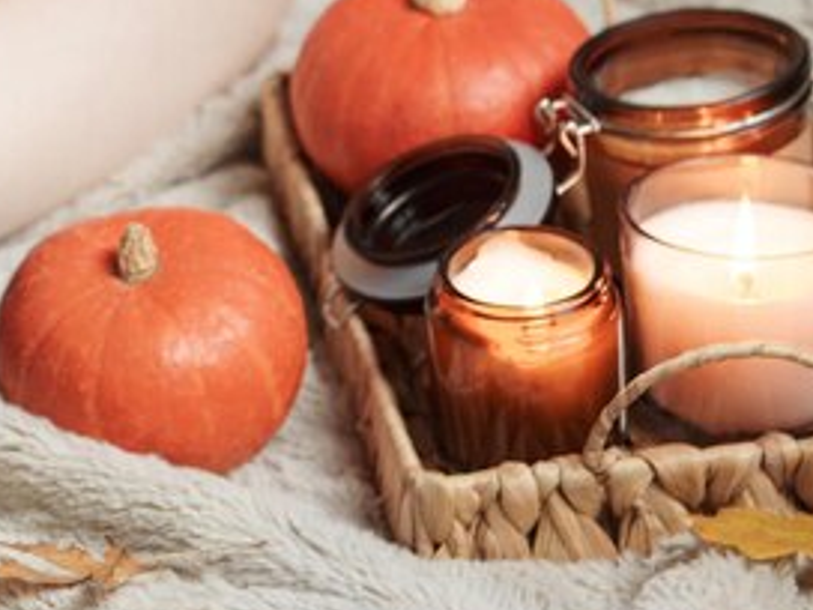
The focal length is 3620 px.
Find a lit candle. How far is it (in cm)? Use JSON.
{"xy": [748, 285], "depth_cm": 127.8}
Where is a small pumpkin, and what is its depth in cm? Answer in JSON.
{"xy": [156, 336], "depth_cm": 133.8}
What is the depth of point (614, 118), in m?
1.37
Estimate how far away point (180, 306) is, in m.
1.35
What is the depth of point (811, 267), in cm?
127.3
